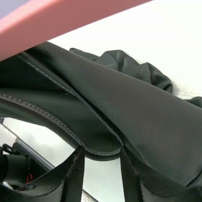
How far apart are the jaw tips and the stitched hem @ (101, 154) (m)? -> 0.006 m.
